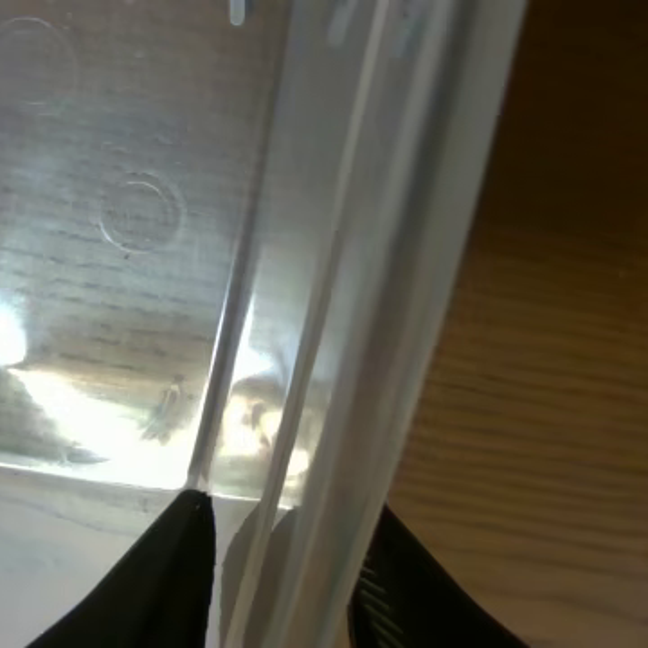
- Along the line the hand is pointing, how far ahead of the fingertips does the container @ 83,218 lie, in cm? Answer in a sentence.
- Counting only the direction the gripper points, the container @ 83,218 is ahead of the jaw tips by 7.1 cm.
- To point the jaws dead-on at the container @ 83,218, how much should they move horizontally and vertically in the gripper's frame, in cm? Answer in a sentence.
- To center the container @ 83,218 on the tool axis, the gripper moves 4.6 cm left and 3.4 cm up.
